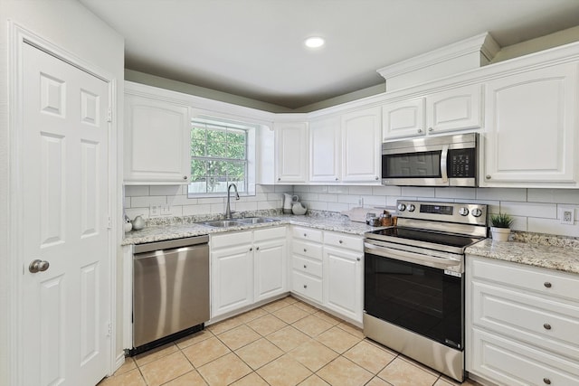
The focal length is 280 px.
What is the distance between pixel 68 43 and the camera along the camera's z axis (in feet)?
5.50

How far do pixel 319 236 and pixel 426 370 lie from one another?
1.39 m

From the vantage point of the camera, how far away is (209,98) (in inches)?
126

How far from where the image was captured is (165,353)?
2.28 m

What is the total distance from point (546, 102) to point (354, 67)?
4.96 ft

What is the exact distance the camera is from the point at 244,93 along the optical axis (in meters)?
3.55

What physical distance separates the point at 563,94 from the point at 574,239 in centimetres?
99

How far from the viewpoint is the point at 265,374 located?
6.64 feet

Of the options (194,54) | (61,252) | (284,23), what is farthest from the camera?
(194,54)

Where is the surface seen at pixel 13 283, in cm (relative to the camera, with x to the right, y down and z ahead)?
(-132, 43, 136)

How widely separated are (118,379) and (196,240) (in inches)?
43.0

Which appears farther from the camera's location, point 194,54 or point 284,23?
point 194,54

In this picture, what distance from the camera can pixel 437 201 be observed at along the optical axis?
2.67 metres

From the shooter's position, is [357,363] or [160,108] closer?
[357,363]

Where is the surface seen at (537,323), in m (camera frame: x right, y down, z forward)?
(1.45, 0.76, 1.67)

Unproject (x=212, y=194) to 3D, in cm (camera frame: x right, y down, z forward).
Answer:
(-93, 2, 344)

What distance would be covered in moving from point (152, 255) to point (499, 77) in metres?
2.93

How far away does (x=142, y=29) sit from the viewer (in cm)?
207

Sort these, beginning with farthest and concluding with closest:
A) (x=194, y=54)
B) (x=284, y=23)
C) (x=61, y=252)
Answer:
(x=194, y=54) → (x=284, y=23) → (x=61, y=252)

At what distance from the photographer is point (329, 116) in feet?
10.7

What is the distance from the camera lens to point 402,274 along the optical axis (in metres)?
2.24

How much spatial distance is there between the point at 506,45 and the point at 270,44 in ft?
6.24
